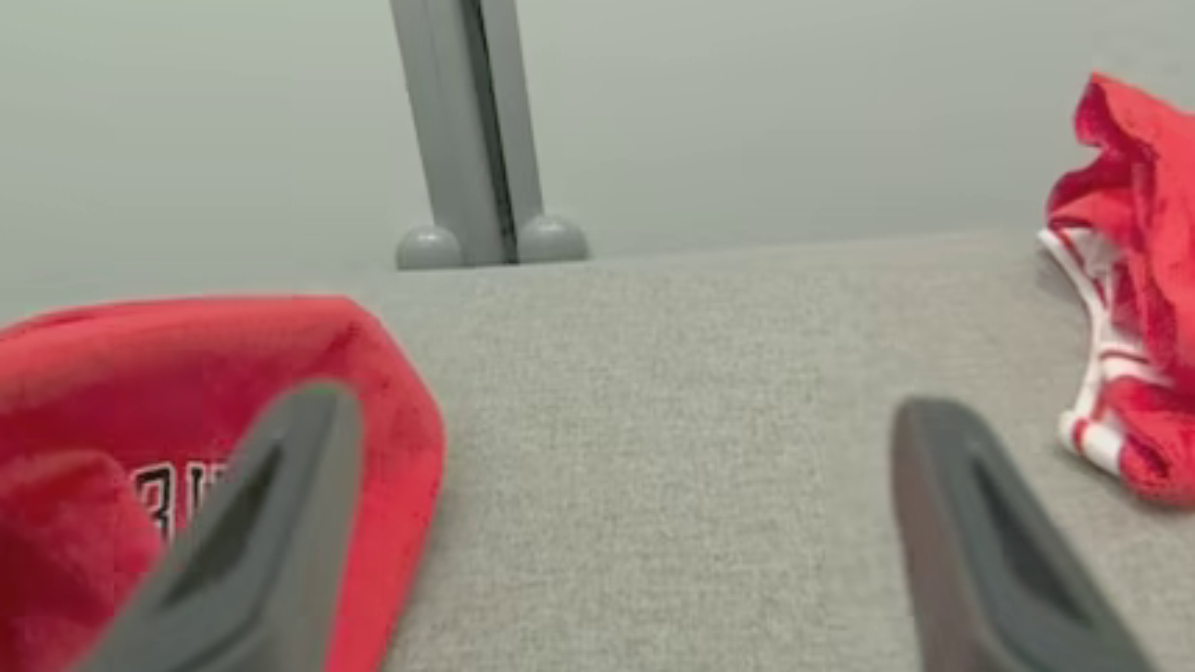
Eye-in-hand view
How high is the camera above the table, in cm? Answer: 21.3
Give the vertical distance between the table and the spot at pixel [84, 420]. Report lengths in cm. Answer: 6.9
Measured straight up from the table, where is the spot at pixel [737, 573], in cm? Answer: 0.0
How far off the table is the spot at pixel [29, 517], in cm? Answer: 6.3
